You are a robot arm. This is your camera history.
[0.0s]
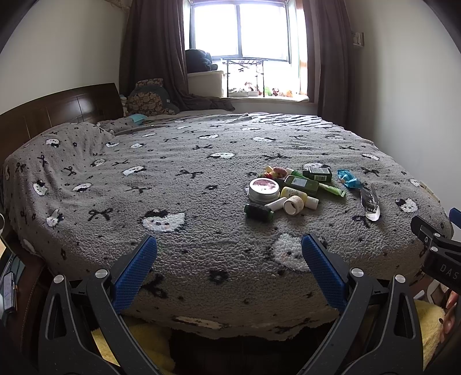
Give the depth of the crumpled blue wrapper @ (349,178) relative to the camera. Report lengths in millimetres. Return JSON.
{"estimate_mm": 396}
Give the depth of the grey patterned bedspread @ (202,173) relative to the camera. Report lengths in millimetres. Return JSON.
{"estimate_mm": 502}
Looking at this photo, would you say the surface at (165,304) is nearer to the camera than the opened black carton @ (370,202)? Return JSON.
{"estimate": true}
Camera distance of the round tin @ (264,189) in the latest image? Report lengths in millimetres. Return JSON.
{"estimate_mm": 364}
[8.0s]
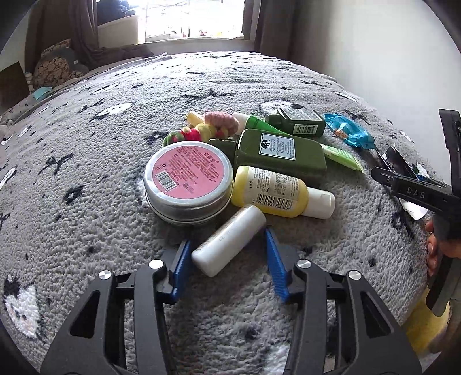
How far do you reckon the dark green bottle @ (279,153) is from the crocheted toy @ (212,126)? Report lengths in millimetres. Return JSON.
{"estimate_mm": 70}
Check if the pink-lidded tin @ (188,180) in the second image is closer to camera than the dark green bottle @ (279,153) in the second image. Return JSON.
{"estimate": true}
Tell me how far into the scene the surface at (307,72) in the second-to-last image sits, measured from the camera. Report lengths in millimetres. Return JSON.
{"estimate_mm": 1522}
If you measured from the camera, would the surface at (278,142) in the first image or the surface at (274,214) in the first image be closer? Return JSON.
{"estimate": "surface at (274,214) in the first image"}
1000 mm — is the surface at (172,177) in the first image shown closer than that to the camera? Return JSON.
{"estimate": true}
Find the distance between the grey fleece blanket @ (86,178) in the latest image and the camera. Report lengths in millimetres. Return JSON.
{"estimate_mm": 142}
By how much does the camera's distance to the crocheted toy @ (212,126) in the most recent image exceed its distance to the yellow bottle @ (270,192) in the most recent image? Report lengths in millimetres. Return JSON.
{"estimate_mm": 48}
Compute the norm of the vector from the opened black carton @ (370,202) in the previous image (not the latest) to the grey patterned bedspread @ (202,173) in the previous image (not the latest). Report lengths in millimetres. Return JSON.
{"estimate_mm": 459}
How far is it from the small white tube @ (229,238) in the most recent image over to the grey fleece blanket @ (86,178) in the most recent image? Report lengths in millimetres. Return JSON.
{"estimate_mm": 163}
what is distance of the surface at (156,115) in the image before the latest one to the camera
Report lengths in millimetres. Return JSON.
{"estimate_mm": 1549}
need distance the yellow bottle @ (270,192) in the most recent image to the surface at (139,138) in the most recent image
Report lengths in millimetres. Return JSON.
{"estimate_mm": 171}
